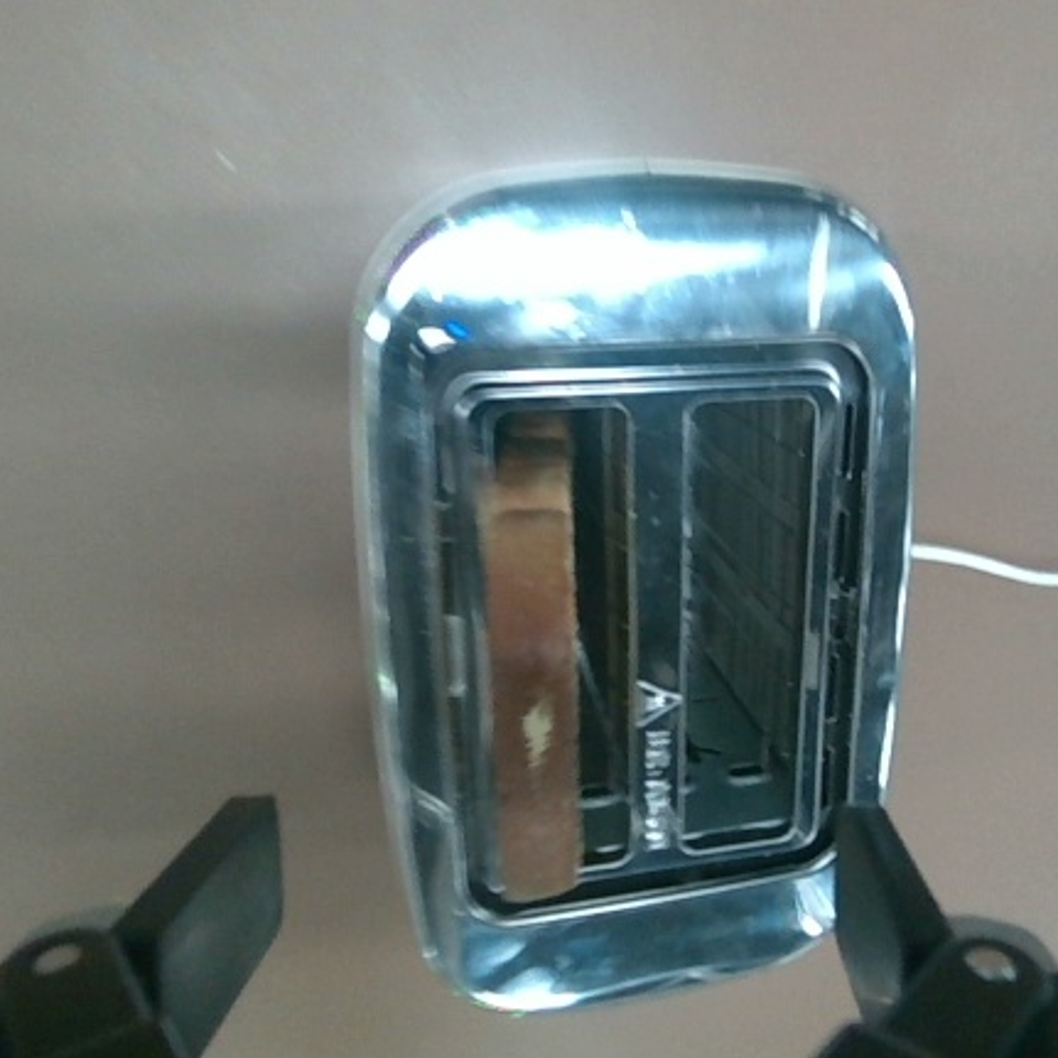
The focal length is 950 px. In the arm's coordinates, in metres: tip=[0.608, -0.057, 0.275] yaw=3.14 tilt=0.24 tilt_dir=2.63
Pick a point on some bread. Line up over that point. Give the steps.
Bread: pixel (529, 649)
Where the gripper would land: (524, 671)
Error right in the picture ≈ 0.001 m
Error up in the picture ≈ 0.005 m
Picture right, in the arm's axes = (cos(yaw), sin(yaw)) = (cos(3.14), sin(3.14)) = (-1.000, 0.002)
Picture up, in the arm's axes = (-sin(yaw), cos(yaw)) = (-0.002, -1.000)
Move = error right × picture right + error up × picture up = 0.001 × (-1.000, 0.002) + 0.005 × (-0.002, -1.000) = (-0.001, -0.005) m
Goal = tip + move = (0.608, -0.057) + (-0.001, -0.005) = (0.607, -0.062) m
Length of the move = √((-0.001)² + (-0.005)²) = 0.005 m
Already lined up (within 0.02 m)? 0.005 < 0.02, so yes
